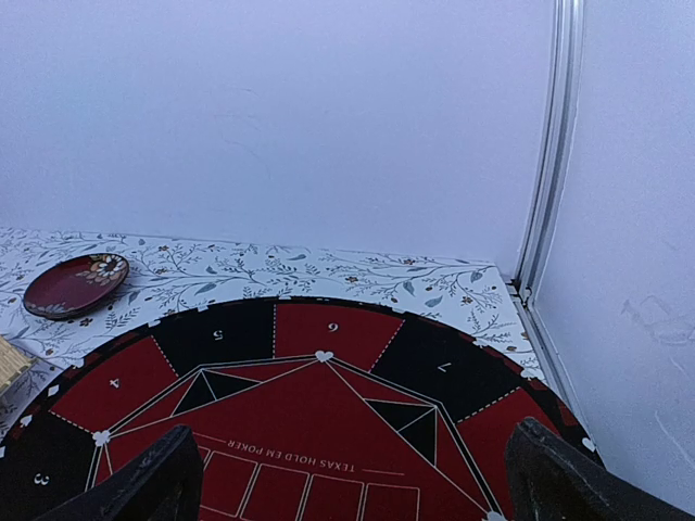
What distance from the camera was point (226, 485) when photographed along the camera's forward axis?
0.205 meters

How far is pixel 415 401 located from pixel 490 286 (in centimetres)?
22.2

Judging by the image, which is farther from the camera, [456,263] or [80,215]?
[80,215]

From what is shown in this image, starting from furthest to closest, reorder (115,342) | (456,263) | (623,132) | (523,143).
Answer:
(456,263) → (523,143) → (115,342) → (623,132)

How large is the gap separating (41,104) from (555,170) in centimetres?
84.2

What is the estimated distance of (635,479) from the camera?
20.0cm

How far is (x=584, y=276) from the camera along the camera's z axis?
0.354 meters

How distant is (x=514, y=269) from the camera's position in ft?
1.648

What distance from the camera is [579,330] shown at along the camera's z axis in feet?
1.156

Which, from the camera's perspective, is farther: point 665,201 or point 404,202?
point 404,202

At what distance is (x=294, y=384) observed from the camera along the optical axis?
29.5 centimetres

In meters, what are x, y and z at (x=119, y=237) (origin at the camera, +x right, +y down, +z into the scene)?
(-0.396, -0.037, 0.558)

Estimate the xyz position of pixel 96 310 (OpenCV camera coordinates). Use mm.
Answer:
(-304, 63, 371)

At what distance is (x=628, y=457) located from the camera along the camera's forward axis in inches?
8.64

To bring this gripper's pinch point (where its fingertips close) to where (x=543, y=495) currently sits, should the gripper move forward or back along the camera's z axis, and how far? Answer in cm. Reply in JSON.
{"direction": "back", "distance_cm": 1.9}

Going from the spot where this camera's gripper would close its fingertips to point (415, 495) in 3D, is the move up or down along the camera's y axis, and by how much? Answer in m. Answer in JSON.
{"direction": "down", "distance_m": 0.101}

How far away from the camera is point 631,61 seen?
0.242 metres

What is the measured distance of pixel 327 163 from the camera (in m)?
0.475

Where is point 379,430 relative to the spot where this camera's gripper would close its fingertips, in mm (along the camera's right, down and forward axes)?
(21, 75, 161)

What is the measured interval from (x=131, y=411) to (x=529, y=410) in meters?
0.326

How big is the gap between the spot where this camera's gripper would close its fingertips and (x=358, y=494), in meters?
0.151

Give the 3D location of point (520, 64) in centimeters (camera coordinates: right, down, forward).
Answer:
(21.3, -24.0, 38.3)

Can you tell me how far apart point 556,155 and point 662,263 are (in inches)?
8.89

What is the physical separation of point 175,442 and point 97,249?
57.5 cm

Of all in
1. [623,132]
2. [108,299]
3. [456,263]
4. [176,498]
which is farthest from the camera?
[456,263]

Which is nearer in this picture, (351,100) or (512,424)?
(512,424)

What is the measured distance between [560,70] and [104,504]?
0.523 m
